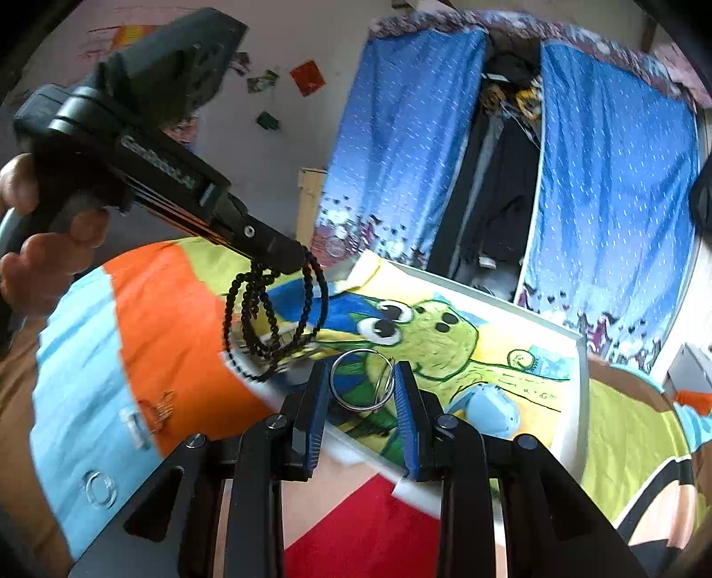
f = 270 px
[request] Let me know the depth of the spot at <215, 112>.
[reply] 152.6 centimetres
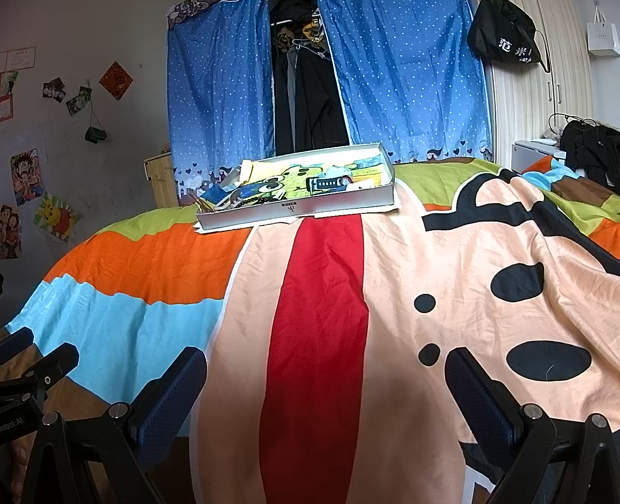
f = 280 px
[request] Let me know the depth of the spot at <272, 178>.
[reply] 63.7 centimetres
